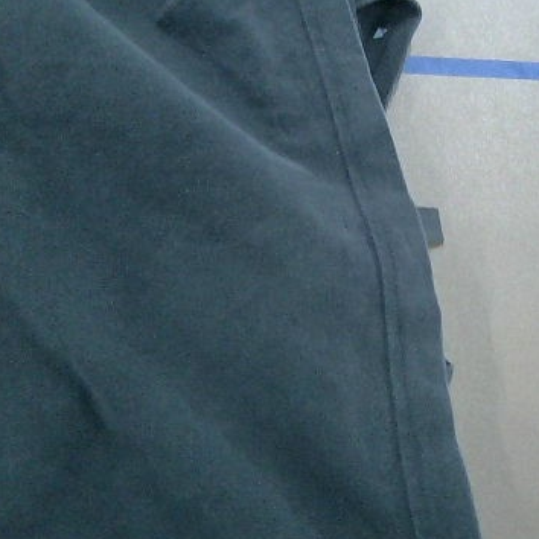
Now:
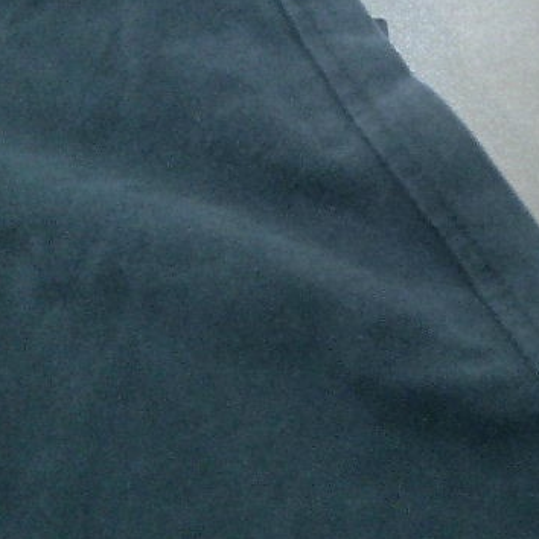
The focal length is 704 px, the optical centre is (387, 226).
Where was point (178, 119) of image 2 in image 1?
[277, 396]
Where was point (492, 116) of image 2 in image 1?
[498, 471]
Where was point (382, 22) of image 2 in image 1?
[452, 358]
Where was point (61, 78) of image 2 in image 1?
[206, 313]
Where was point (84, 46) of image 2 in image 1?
[232, 297]
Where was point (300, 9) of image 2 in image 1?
[397, 345]
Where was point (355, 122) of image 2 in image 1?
[398, 465]
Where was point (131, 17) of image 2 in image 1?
[275, 296]
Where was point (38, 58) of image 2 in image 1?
[195, 286]
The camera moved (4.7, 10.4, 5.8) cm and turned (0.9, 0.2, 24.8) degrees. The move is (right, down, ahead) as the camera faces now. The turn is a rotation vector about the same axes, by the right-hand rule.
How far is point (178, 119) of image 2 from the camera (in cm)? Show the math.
Same point in image 1: (277, 396)
Lens distortion: small
Without the rotation = (277, 396) rotated by (-0.9, -0.2, -24.8) degrees = (358, 439)
Parallax in y = 439 - 119 = 320 px
Pixels from centre = 439 - 226 = 213 px
Depth = (focal length * move down - pixels from centre * move ahead) / parallax = (704 * 10.4 - 213 * 5.8) / 320 = (7321.6 - 1235.4) / 320 = 6086.2 / 320 = 19.0 cm
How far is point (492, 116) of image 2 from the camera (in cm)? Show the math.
Same point in image 1: (498, 471)
Lens distortion: small
Without the rotation = (498, 471) rotated by (-0.9, -0.2, -24.8) degrees = (591, 414)
Parallax in y = 414 - 116 = 298 px
Pixels from centre = 414 - 226 = 188 px
Depth = (focal length * move down - pixels from centre * move ahead) / parallax = (704 * 10.4 - 188 * 5.8) / 298 = (7321.6 - 1090.4) / 298 = 6231.2 / 298 = 20.9 cm
